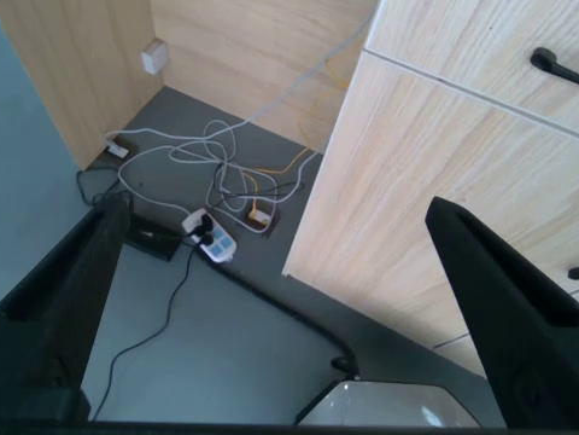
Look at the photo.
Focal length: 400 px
I'm checking: the spot at x=265, y=220 further than 20 in from the camera?
A. Yes B. No
A.
Give me the range from the camera to the power strip at x=216, y=248.
A. 91.1 in B. 43.1 in C. 9.7 in D. 20.4 in
B.
Less than 58 in between the lens and the spot at x=257, y=334?
A. No B. Yes
B.
Could you figure out which of the spot at x=326, y=372 and the spot at x=311, y=175 is farther away?
A. the spot at x=326, y=372 B. the spot at x=311, y=175
B.
What distance is the spot at x=473, y=150 from the camera at?
A. 5.5 in B. 10.8 in C. 21.2 in D. 41.7 in
C.
Please compare the spot at x=53, y=174 and the spot at x=469, y=139 and say which is nearer to the camera.
A. the spot at x=469, y=139 B. the spot at x=53, y=174
A.
If you stretched a string from the power strip at x=216, y=248 straight to the spot at x=257, y=334, how long would it be?
A. 44.2 in B. 21.0 in C. 10.0 in
C.
Measure the spot at x=311, y=175 to the spot at x=469, y=139, straight line.
A. 60.0 in B. 29.8 in C. 14.8 in
B.
